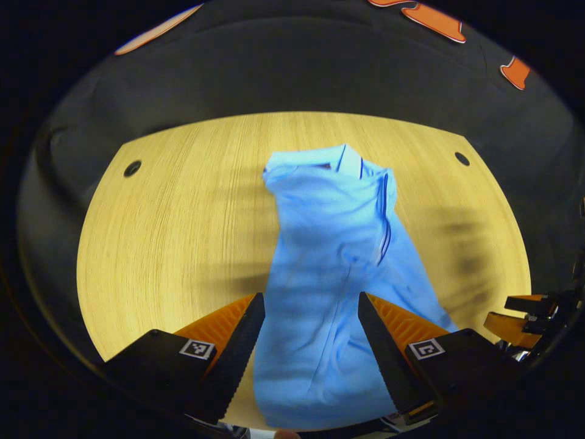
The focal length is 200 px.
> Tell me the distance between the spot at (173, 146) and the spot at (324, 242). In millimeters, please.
444 mm
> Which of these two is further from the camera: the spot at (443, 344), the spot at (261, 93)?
the spot at (261, 93)
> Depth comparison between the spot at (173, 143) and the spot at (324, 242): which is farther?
the spot at (173, 143)
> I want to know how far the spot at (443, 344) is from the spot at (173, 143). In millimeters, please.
587 mm
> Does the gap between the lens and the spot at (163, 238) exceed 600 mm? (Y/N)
N
